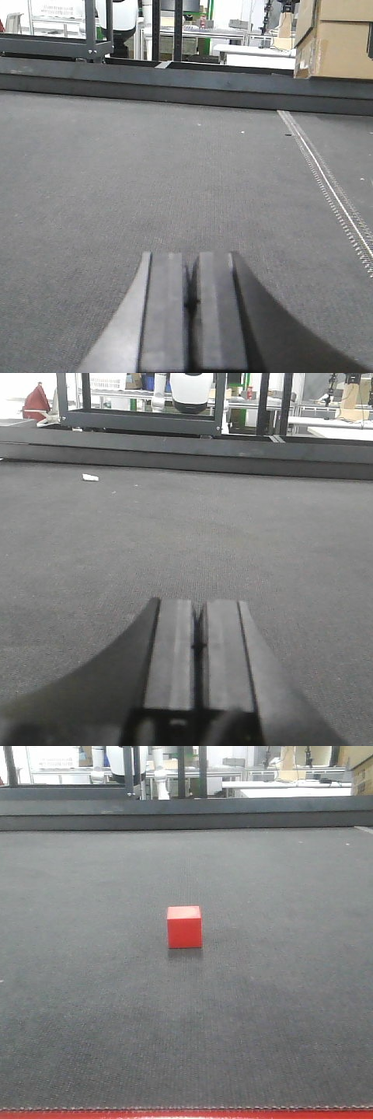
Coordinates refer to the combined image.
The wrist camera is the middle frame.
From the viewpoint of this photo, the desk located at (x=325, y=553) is 0.537 metres away.
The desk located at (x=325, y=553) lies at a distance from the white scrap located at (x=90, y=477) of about 0.510 metres.
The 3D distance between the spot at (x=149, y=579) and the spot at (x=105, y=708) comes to 0.378 metres.
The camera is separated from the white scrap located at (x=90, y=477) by 0.820 metres.
